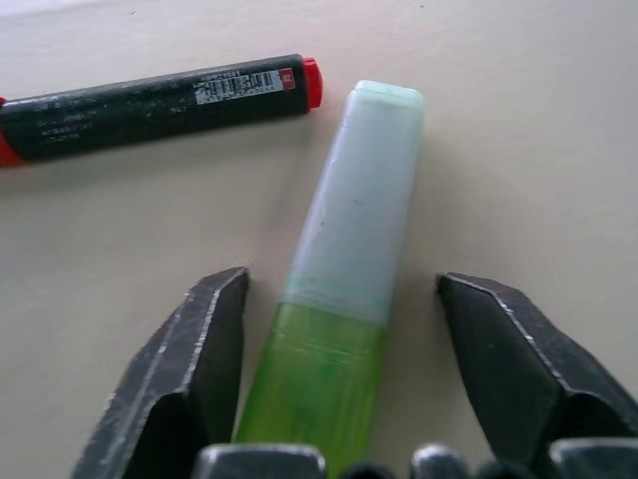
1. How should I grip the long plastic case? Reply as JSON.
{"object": "long plastic case", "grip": "close the jaws on its two long sides", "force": "gentle", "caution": "avoid squeezing hard, as thin plastic may crack"}
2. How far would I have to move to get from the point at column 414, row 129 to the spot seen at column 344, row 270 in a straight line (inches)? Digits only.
1.9
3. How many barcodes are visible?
Just one.
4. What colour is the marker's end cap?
The marker's end cap is red.
